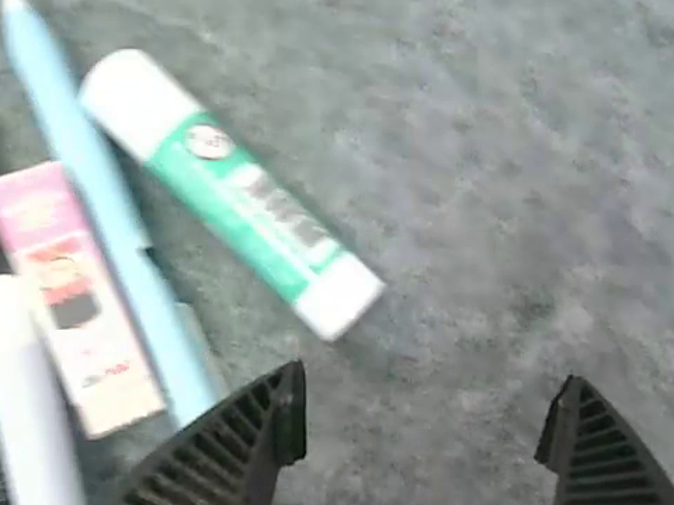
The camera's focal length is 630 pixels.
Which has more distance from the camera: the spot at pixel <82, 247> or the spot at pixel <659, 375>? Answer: the spot at pixel <659, 375>
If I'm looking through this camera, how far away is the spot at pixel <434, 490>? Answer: 14.9 cm
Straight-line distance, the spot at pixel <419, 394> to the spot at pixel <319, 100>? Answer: 8.4 cm
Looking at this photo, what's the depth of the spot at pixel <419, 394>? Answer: 15.6 cm
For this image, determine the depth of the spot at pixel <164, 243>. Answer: 15.7 cm
